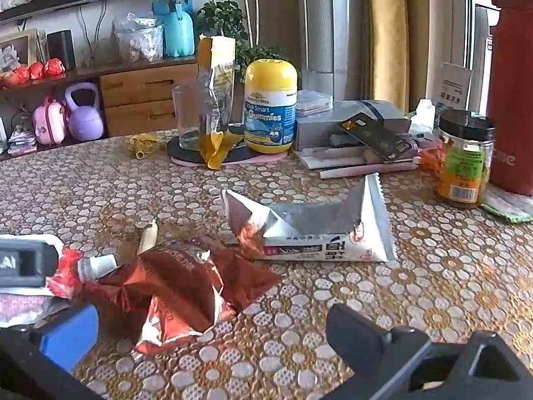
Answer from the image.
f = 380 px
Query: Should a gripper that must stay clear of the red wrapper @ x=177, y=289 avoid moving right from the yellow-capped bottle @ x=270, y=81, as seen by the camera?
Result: no
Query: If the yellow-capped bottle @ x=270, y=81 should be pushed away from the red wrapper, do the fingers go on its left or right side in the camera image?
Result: left
